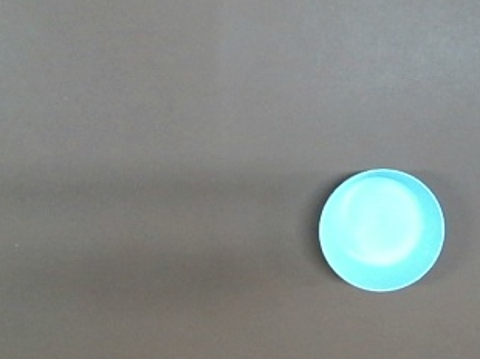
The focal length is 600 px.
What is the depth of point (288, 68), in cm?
60.6
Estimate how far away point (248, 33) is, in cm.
60.3
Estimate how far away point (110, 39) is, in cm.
60.9
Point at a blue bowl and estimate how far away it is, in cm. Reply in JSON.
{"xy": [381, 226], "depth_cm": 61.0}
